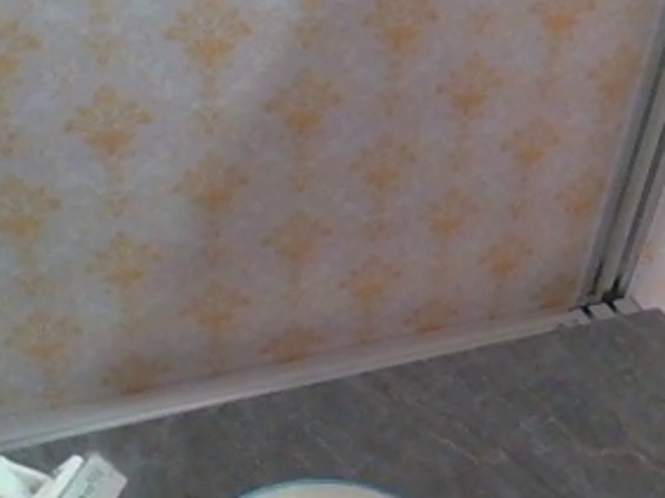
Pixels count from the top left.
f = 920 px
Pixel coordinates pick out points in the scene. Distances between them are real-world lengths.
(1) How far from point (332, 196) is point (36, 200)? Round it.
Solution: That's roughly 23 centimetres.
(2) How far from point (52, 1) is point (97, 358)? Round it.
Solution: That's roughly 30 centimetres.
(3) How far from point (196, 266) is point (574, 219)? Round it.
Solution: That's roughly 37 centimetres.
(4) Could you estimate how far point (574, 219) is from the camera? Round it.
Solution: I'd say 88 centimetres.
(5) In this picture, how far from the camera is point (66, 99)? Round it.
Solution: I'd estimate 64 centimetres.
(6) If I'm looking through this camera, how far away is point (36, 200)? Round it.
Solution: 68 centimetres from the camera.
